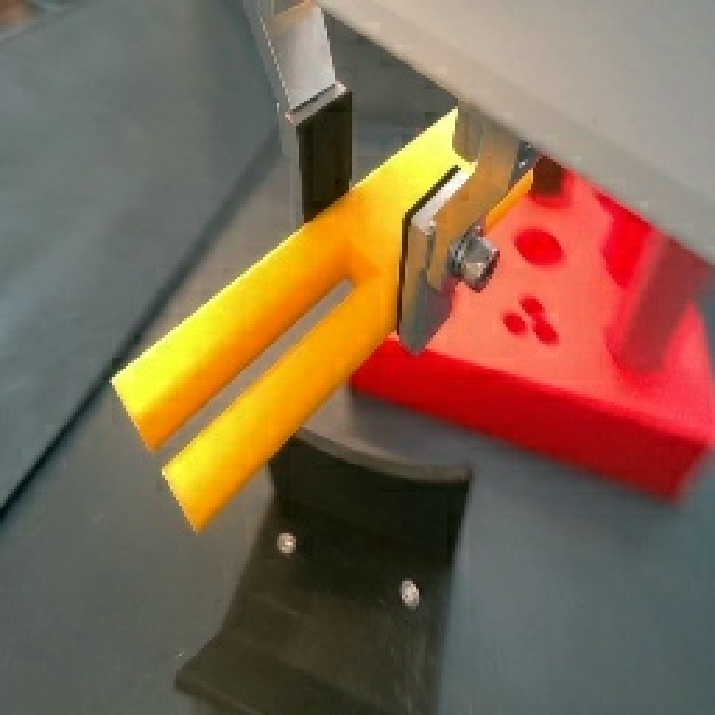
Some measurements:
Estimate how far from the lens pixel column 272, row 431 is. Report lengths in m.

0.118 m

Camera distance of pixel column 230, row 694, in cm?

19.9 cm

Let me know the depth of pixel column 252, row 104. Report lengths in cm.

54.2 cm

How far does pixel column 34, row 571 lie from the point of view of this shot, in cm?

26.9 cm

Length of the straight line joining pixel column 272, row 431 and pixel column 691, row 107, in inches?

3.9 in

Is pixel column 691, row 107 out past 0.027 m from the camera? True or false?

true

